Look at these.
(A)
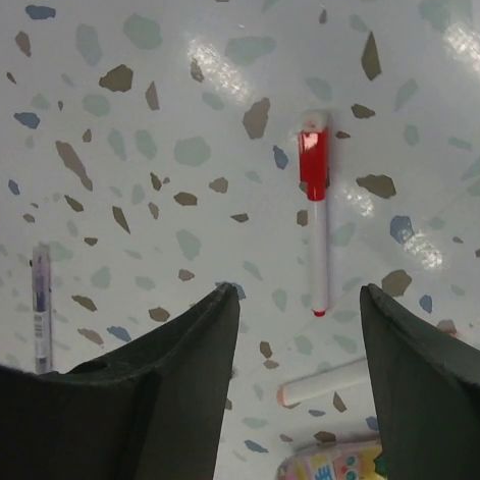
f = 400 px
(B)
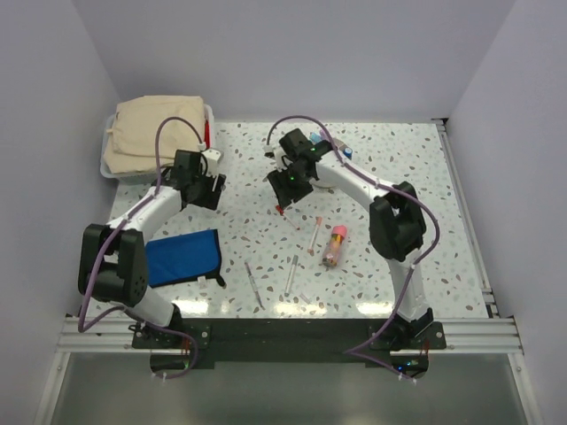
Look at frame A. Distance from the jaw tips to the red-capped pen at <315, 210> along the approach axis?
Roughly 6.2cm ahead of the tips.
